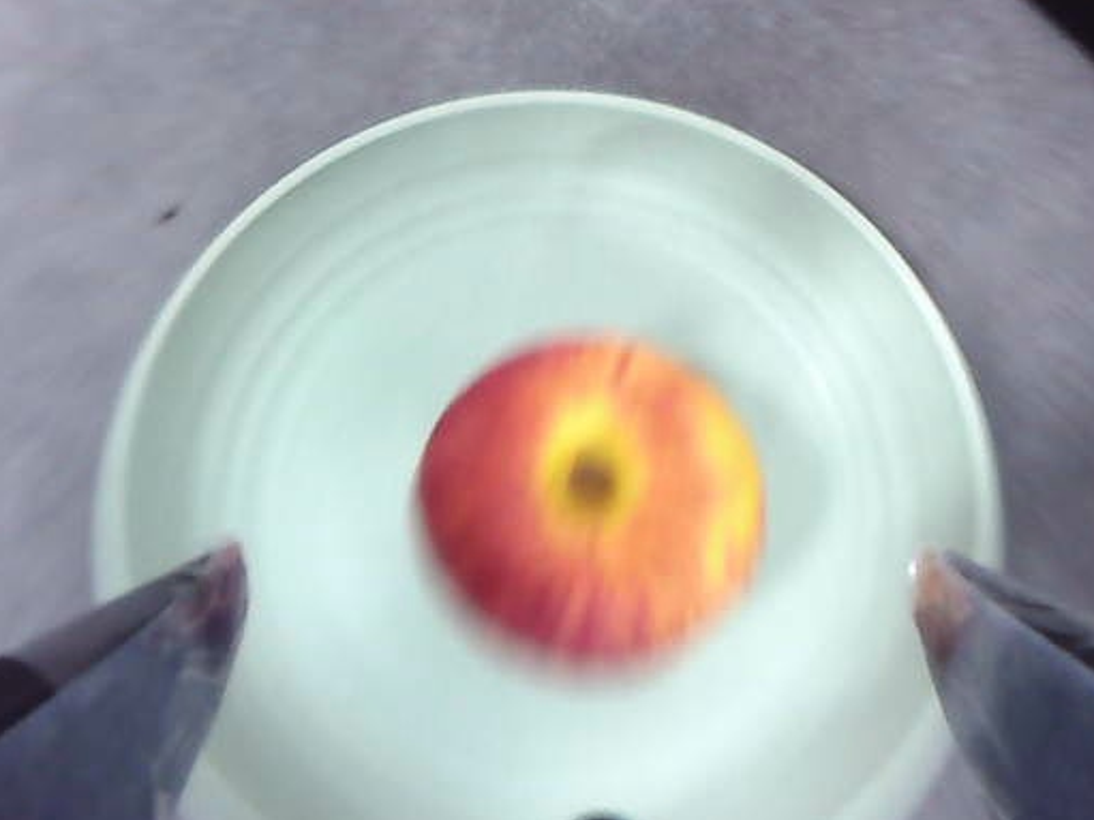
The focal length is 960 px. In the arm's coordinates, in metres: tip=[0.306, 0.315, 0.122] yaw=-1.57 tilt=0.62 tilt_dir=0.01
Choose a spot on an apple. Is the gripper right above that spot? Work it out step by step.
Apple: at (591, 484)
Where the gripper would land: (585, 582)
Error right in the picture ≈ 0.001 m
Error up in the picture ≈ 0.017 m
Picture right, in the arm's axes = (cos(yaw), sin(yaw)) = (cos(-1.57), sin(-1.57)) = (0.001, -1.000)
Picture up, in the arm's axes = (-sin(yaw), cos(yaw)) = (1.000, 0.001)
Move = error right × picture right + error up × picture up = 0.001 × (0.001, -1.000) + 0.017 × (1.000, 0.001) = (0.017, -0.001) m
New position = tip + move = (0.306, 0.315) + (0.017, -0.001) = (0.323, 0.314) m
Length of the move = √(0.017² + (-0.001)²) = 0.017 m
Lined up (within 0.02 m)? 0.017 < 0.02, so yes
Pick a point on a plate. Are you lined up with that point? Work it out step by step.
Plate: at (394, 756)
Where the gripper would land: (585, 582)
Error right in the picture ≈ -0.045 m
Error up in the picture ≈ -0.038 m
Picture right, in the arm's axes = (cos(yaw), sin(yaw)) = (cos(-1.57), sin(-1.57)) = (0.001, -1.000)
Picture up, in the arm's axes = (-sin(yaw), cos(yaw)) = (1.000, 0.001)
Move = error right × picture right + error up × picture up = -0.045 × (0.001, -1.000) + (-0.038) × (1.000, 0.001) = (-0.038, 0.045) m
New position = tip + move = (0.306, 0.315) + (-0.038, 0.045) = (0.268, 0.360) m
Length of the move = √((-0.038)² + 0.045²) = 0.059 m
Lined up (within 0.02 m)? 0.059 ≥ 0.02, so no
